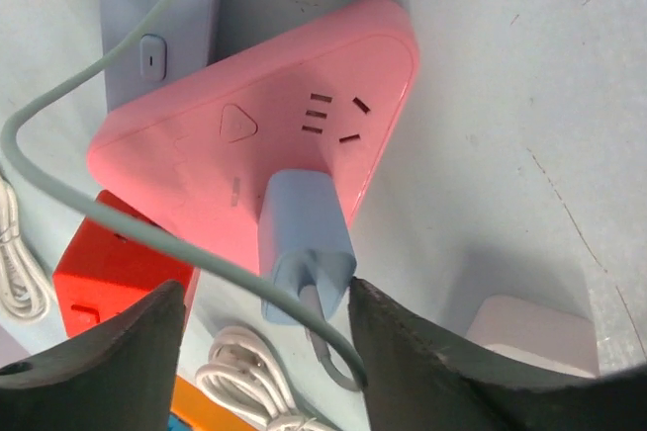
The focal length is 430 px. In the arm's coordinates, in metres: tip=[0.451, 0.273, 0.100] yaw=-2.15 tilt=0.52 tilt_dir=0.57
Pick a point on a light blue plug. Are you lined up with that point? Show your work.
Light blue plug: pixel (306, 252)
Going straight down, the gripper lands at: (267, 286)
Error right in the image: about 0.013 m
Error up in the image: about 0.020 m
Image right, in the arm's axes = (cos(yaw), sin(yaw)) = (cos(-2.15), sin(-2.15)) = (-0.547, -0.837)
Image up, in the arm's axes = (-sin(yaw), cos(yaw)) = (0.837, -0.547)
Move = error right * image right + error up * image up = 0.013 * (-0.547, -0.837) + 0.020 * (0.837, -0.547) = (0.010, -0.022) m
Goal = tip + move = (0.451, 0.273) + (0.010, -0.022) = (0.461, 0.251) m
Length of the move = sqrt(0.010^2 + (-0.022)^2) = 0.024 m
Lined up (within 0.02 m)? 0.024 >= 0.02, so no
